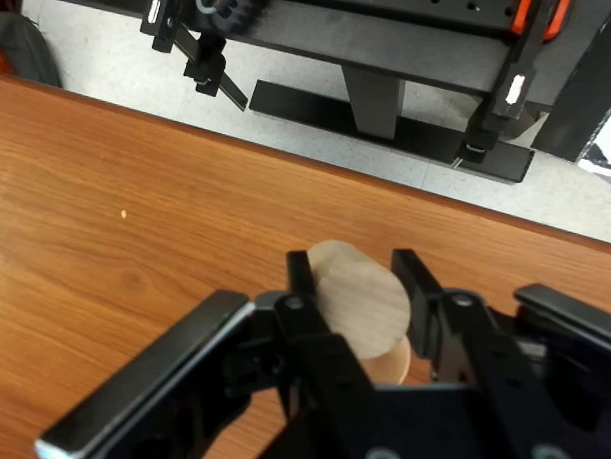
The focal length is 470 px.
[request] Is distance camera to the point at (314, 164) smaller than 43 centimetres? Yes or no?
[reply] Yes
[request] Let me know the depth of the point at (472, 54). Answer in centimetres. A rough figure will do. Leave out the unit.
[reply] 36
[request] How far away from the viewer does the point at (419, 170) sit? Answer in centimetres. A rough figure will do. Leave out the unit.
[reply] 110
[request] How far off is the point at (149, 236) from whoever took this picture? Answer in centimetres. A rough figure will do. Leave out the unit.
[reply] 34
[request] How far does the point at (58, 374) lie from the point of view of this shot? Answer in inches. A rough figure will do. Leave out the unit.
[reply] 14
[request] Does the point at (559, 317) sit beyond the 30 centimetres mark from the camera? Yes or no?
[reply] No
